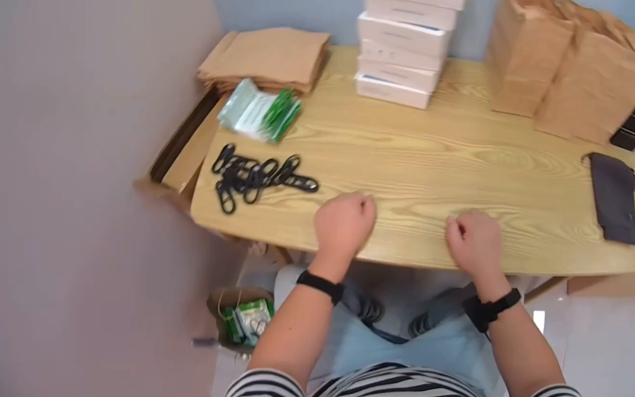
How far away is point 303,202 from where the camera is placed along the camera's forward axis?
57.0cm

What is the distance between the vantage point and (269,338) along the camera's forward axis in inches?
15.51

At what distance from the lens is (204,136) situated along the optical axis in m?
0.691

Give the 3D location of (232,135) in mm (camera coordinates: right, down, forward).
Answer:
(-205, -144, 669)

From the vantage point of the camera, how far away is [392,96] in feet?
2.099

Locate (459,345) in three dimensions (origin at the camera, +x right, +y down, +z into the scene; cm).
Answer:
(28.7, 32.4, 52.2)

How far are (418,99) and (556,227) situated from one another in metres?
0.424

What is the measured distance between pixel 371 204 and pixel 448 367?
0.378 m

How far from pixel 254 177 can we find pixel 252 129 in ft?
0.447

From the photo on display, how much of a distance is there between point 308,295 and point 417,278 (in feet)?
2.750

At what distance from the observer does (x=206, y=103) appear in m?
0.843

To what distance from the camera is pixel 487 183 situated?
1.738ft

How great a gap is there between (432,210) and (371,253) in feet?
0.465

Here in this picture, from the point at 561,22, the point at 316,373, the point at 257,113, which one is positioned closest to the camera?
the point at 561,22

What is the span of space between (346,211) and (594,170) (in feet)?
1.958

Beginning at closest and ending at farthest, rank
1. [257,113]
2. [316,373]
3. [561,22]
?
[561,22]
[316,373]
[257,113]

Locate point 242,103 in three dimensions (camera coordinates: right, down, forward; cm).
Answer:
(-18.6, -22.2, 67.1)

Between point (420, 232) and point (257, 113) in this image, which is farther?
point (257, 113)

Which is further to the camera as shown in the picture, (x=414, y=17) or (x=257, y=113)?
(x=257, y=113)

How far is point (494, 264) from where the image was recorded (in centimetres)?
41.7

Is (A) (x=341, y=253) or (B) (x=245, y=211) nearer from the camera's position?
(A) (x=341, y=253)

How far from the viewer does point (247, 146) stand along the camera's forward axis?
64.8 centimetres

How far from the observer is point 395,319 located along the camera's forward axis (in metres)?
1.136
